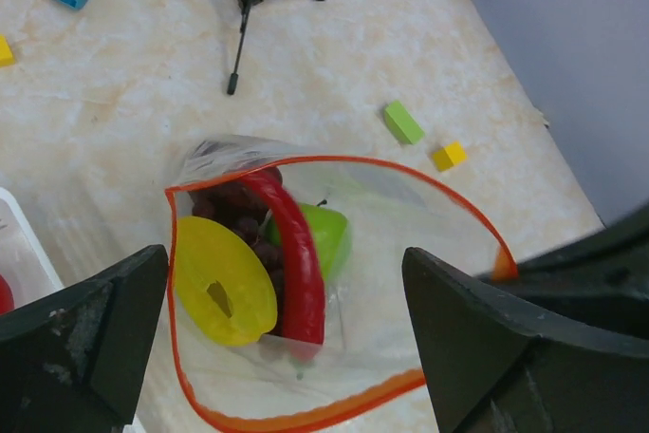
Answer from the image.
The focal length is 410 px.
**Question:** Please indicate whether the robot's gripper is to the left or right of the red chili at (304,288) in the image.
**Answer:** Left

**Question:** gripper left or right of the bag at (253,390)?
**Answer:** Right

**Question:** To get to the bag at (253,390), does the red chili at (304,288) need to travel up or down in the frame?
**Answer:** Down

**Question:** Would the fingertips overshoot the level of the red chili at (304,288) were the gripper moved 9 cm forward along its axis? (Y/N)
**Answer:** Y

